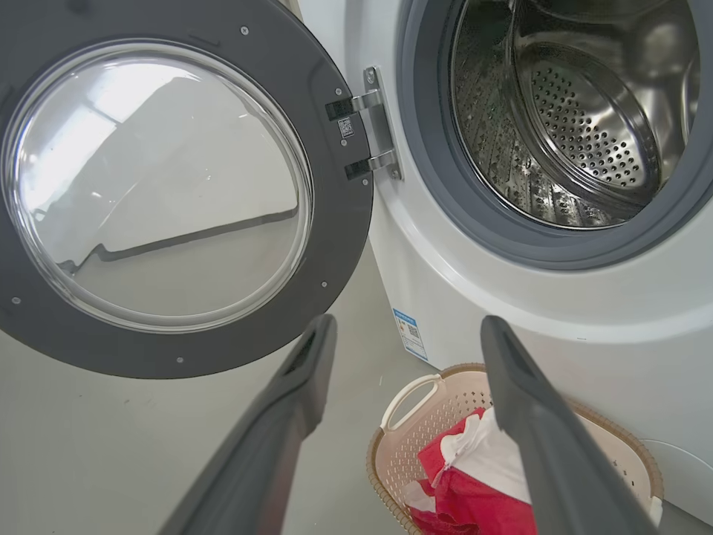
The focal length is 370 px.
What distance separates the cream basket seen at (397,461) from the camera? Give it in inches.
18.8 in

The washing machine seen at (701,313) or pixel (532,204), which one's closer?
The washing machine seen at (701,313)

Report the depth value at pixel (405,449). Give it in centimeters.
48.6 cm

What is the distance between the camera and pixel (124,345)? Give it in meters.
0.451 m

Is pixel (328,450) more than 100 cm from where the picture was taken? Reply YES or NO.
NO

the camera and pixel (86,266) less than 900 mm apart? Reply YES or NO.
YES

